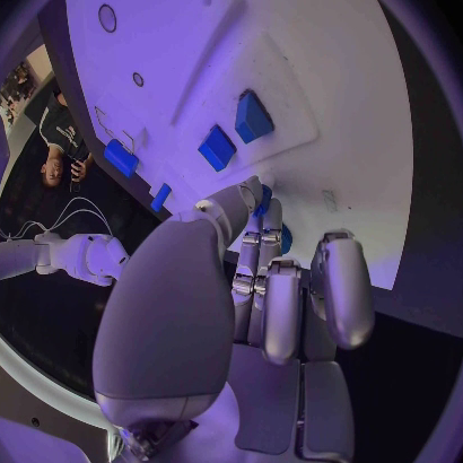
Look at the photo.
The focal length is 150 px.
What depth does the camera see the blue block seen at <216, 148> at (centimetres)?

Maybe 9.7 cm.

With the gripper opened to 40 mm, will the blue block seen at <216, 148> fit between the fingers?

yes

